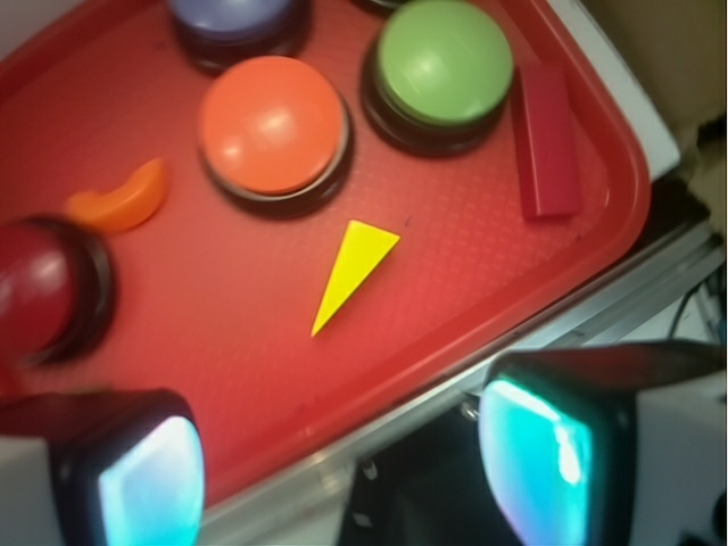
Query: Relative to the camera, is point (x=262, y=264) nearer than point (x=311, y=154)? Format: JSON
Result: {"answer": false}
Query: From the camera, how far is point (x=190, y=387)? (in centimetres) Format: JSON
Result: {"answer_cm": 20.8}
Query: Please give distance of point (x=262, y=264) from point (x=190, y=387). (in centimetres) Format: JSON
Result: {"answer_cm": 8.0}
